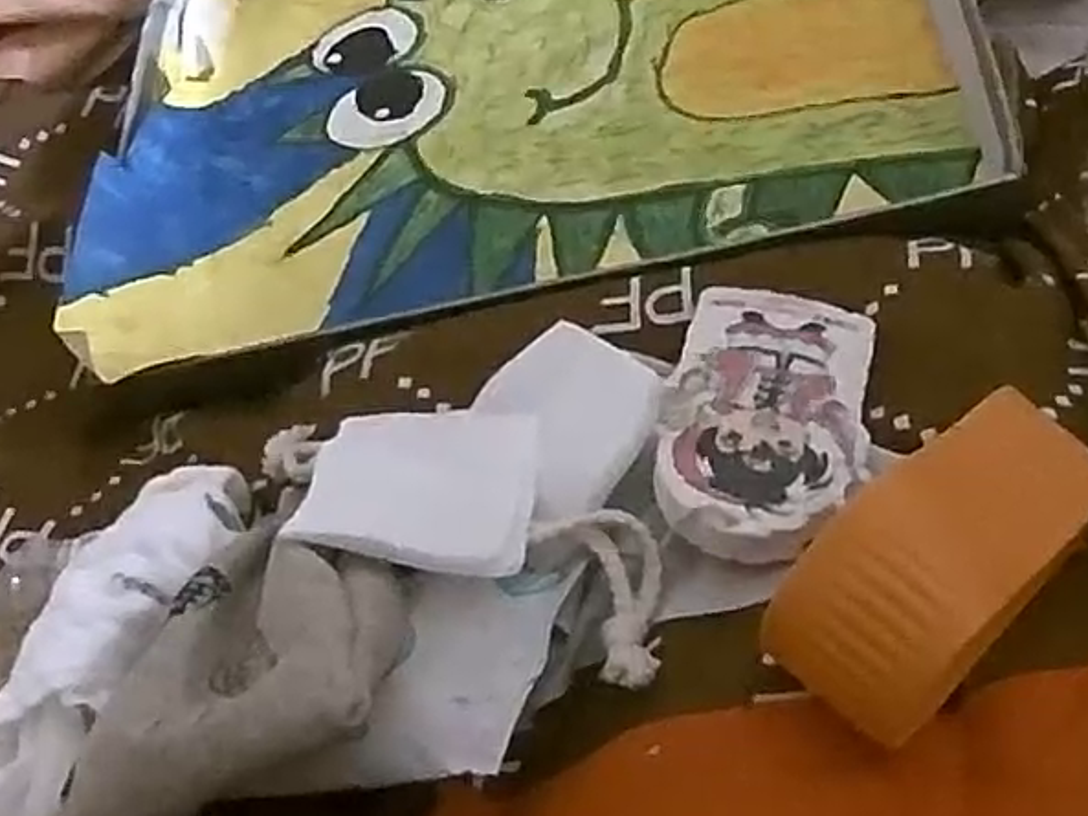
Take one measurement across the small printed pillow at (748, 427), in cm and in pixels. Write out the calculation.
Real size ≈ 5.8 cm
Edge pixels: (659, 410), (873, 451)
Size in the image = √((873 - 659)² + (451 - 410)²) = 218 px
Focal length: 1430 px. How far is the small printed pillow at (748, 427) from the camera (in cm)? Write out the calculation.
Distance = focal length · real size / size in the image = 1430 · 5.8 / 218 = 38.0 cm
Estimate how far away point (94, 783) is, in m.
0.299
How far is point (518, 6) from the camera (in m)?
0.562
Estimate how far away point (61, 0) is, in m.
0.609
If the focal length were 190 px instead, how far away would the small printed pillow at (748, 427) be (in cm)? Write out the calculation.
Distance = focal length · real size / size in the image = 190 · 5.8 / 218 = 5.1 cm
